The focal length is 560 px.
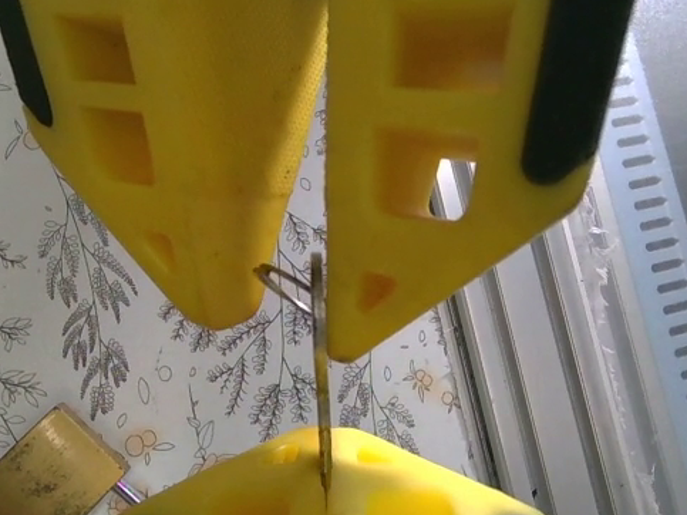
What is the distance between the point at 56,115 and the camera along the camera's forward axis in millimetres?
71

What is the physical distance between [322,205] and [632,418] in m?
0.181

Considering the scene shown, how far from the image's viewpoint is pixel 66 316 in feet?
0.759

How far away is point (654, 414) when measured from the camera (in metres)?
0.275

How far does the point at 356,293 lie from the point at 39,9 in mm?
51

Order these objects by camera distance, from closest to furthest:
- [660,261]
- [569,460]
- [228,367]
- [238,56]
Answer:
[238,56] < [228,367] < [569,460] < [660,261]

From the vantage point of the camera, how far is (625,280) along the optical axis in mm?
280

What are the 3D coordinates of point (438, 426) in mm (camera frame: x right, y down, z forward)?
(43, 77, 256)

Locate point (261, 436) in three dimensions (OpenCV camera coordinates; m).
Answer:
(-0.036, 0.078, 0.241)

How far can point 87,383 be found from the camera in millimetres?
230

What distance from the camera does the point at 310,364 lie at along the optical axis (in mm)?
248

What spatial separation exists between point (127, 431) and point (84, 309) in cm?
5.5

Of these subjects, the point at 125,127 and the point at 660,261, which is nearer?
the point at 125,127

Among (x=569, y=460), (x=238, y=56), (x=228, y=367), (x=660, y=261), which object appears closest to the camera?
(x=238, y=56)

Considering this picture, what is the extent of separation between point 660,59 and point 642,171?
65mm

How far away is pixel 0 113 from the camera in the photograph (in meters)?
0.235

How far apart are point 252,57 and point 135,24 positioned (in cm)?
1.9

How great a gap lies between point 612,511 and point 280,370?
17.1cm

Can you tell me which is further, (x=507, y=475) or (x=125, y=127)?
(x=507, y=475)

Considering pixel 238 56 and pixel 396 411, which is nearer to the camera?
pixel 238 56

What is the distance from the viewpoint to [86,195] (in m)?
0.075

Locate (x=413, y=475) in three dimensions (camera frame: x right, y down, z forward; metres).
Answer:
(0.009, 0.029, 0.074)

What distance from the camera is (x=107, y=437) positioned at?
229mm
